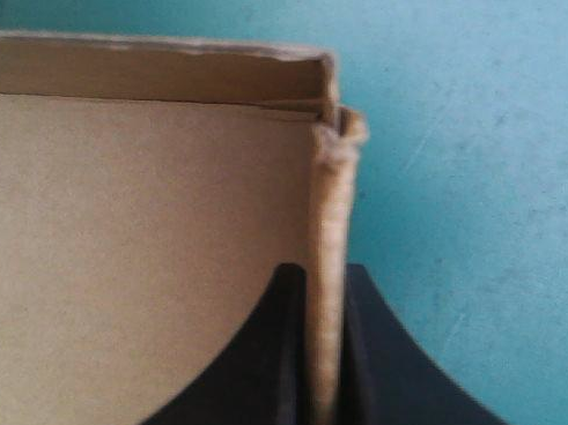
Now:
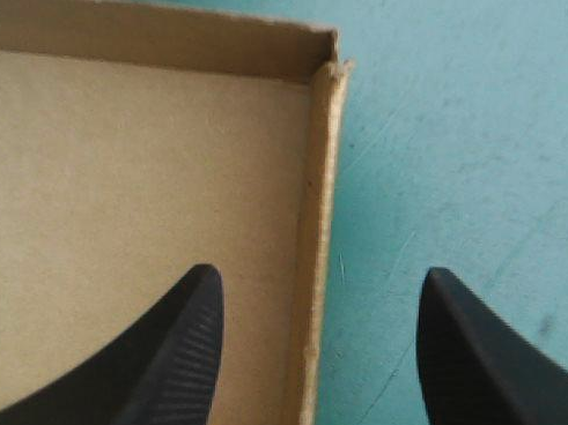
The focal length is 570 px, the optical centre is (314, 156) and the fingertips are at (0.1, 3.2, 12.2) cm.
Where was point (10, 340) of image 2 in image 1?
out of view
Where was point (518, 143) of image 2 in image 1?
out of view
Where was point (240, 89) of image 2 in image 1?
[198, 123]
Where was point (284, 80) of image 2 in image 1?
[261, 107]
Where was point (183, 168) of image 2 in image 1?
[127, 241]
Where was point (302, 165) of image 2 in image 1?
[296, 230]
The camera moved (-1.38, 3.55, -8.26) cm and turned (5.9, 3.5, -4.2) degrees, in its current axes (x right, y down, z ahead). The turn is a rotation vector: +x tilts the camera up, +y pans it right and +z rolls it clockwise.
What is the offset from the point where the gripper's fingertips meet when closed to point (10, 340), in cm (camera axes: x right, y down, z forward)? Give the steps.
In image 1: out of view, so can't triangulate
Depth ~ 25.6 cm
Right of the camera ~ -13.5 cm
Down from the camera ~ 8.2 cm
Offset = (right, down, depth) - fingertips = (-13.5, 8.2, 25.6) - (0.1, 3.2, 12.2) = (-13.6, 5.0, 13.4) cm
Would the fingertips close on that exact spot? no
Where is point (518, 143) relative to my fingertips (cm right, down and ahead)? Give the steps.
In image 1: out of view, so can't triangulate
Depth ~ 25.8 cm
Right of the camera = (x - centre x) * depth / focal length = (518 - 314) * 25.8 / 570 = 9.2 cm
Down from the camera = (y - centre y) * depth / focal length = (143 - 156) * 25.8 / 570 = -0.6 cm
Offset = (right, down, depth) - fingertips = (9.2, -0.6, 25.8) - (0.1, 3.2, 12.2) = (9.1, -3.8, 13.6) cm
Would the fingertips close on that exact spot? no
